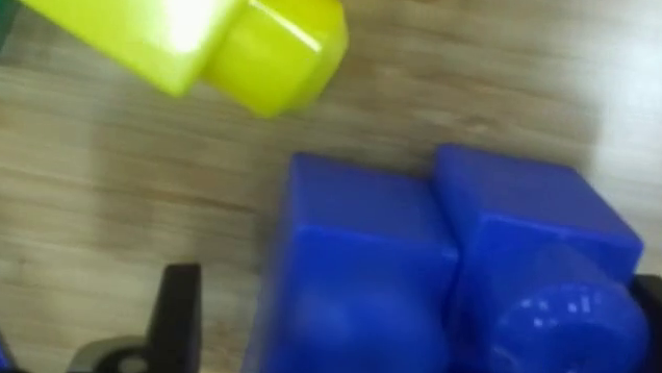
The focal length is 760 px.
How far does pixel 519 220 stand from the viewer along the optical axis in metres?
0.140

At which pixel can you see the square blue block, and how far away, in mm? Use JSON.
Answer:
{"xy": [371, 314], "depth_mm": 131}

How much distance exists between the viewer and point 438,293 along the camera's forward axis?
143 millimetres

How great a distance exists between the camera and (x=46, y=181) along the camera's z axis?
173mm

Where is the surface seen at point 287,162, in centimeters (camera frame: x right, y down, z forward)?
(-1.0, -0.6, 17.4)

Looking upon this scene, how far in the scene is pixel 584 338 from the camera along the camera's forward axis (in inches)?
5.04

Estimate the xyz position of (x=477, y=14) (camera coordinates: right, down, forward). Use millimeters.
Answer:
(30, -36, 164)

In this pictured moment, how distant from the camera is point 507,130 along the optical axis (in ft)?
0.572

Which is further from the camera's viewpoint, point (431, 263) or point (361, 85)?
point (361, 85)

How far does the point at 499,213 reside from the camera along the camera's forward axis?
5.56 inches

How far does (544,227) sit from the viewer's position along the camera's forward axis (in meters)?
0.140

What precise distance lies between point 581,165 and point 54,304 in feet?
0.428

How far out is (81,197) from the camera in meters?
0.175

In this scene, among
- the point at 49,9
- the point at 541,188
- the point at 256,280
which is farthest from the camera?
the point at 256,280

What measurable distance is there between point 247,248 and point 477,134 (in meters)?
0.060

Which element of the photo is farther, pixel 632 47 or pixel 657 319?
pixel 632 47

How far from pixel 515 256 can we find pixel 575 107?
50mm

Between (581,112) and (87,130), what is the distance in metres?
0.110
